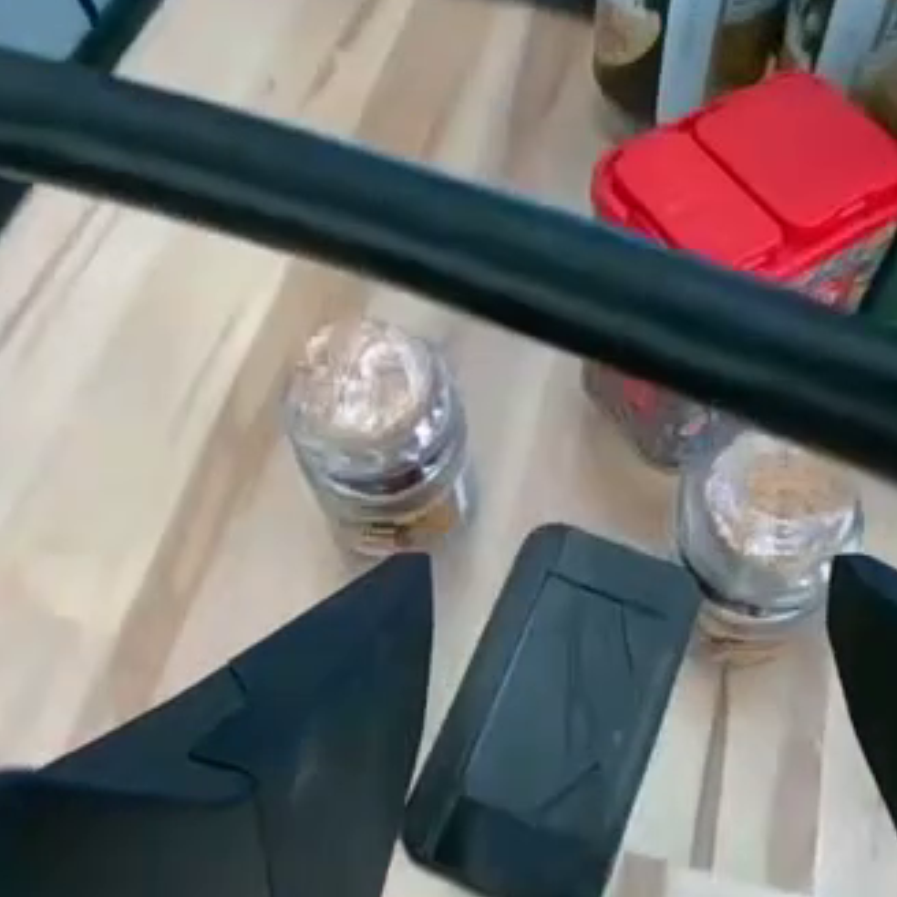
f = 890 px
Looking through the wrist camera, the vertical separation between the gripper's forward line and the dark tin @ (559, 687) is 0.028m down.
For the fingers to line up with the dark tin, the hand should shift 0.010m left.
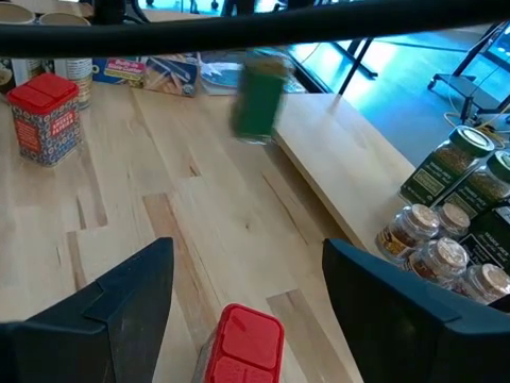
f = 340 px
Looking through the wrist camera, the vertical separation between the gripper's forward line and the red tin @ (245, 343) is 0.122m down.
